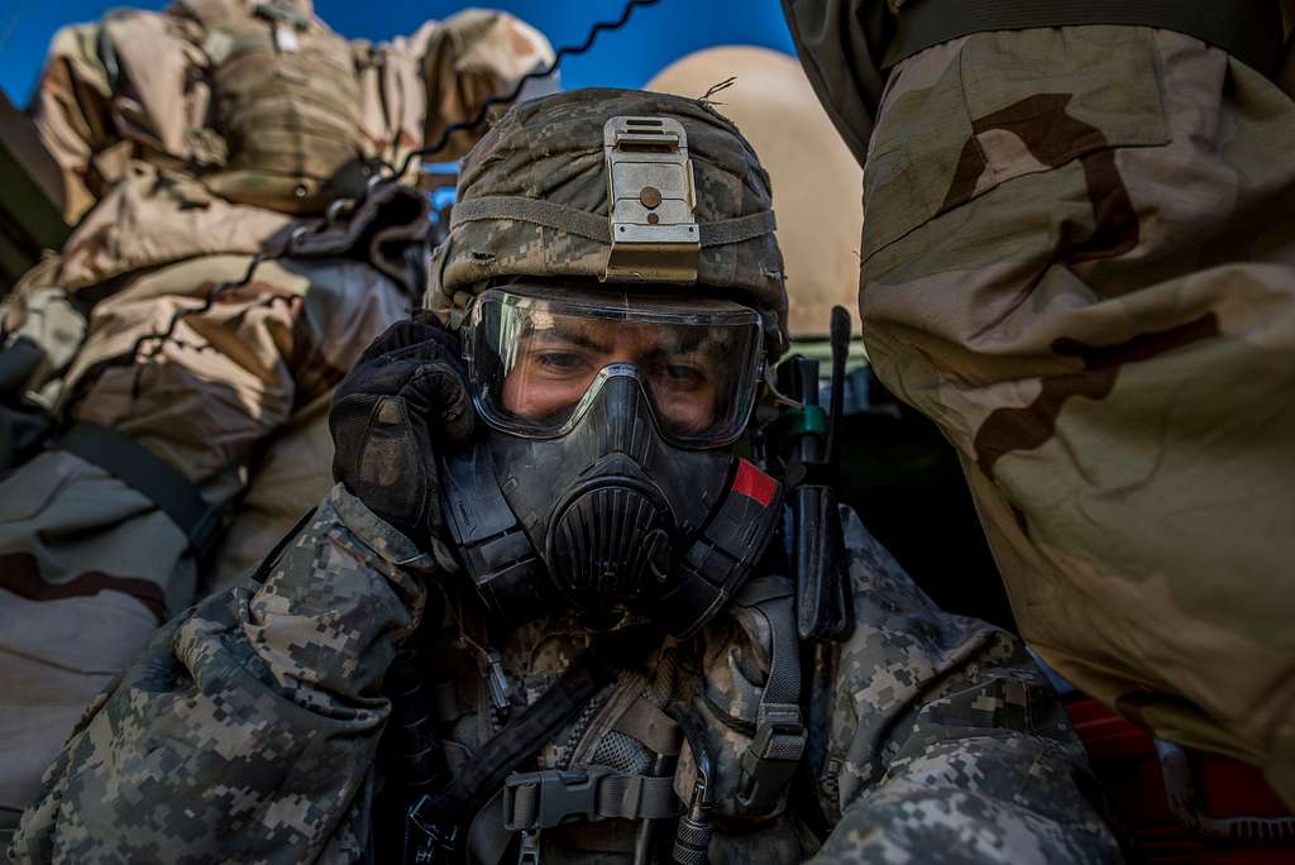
[INFO] the khaki helmet at x=649, y=218 depth: 35 inches.
[INFO] the black glove at x=402, y=425 to the khaki helmet at x=649, y=218 straight line: 8 inches.
[INFO] the black glove depth estimate: 33 inches.
[INFO] lens-to-gas mask distance: 33 inches.
[INFO] the gas mask lens depth estimate: 35 inches.
[INFO] farthest of point x=602, y=362 and point x=1223, y=682: Point x=602, y=362.
